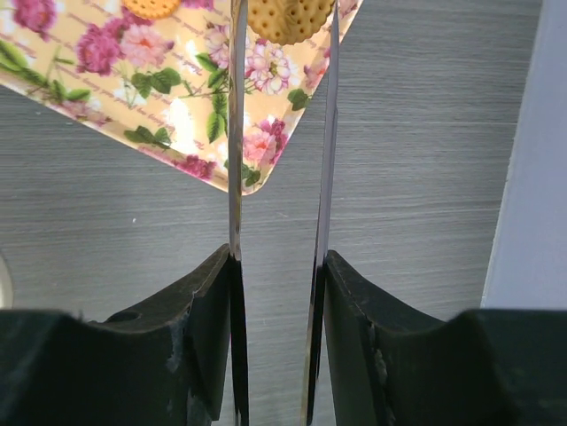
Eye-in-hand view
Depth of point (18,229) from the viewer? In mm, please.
284 millimetres
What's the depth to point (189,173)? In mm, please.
283 millimetres
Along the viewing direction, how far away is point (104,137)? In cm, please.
27.8 centimetres
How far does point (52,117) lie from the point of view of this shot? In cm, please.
26.7 centimetres
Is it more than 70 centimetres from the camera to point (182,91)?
nope
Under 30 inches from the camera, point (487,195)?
yep
